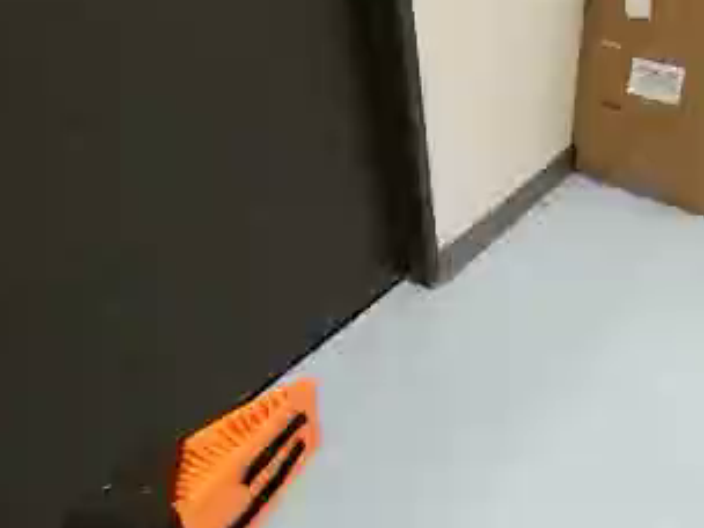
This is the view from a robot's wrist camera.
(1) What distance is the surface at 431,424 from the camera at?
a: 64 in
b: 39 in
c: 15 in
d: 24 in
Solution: b
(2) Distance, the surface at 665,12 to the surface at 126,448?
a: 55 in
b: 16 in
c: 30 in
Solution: a
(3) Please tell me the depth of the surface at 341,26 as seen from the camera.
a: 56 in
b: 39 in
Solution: b
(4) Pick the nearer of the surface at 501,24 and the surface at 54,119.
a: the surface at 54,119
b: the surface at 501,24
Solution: a
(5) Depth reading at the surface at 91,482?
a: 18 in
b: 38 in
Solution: b
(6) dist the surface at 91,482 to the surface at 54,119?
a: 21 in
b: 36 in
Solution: a
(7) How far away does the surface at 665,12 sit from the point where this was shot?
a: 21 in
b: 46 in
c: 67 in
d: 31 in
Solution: b
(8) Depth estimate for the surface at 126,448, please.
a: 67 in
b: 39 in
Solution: b
